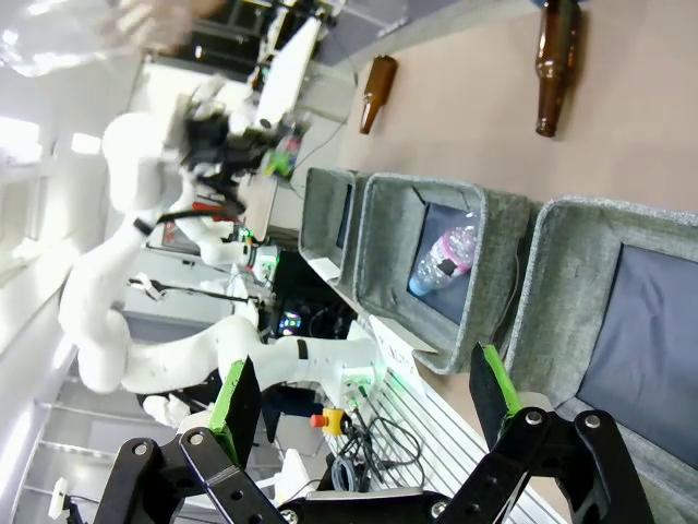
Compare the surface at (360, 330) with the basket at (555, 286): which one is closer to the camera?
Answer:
basket at (555, 286)
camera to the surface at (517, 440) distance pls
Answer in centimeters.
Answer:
9.3
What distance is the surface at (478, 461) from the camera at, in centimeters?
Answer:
63.6
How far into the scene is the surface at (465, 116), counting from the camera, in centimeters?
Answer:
59.8
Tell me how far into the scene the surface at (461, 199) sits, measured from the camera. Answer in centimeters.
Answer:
55.6
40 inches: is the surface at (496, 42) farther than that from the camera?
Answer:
No
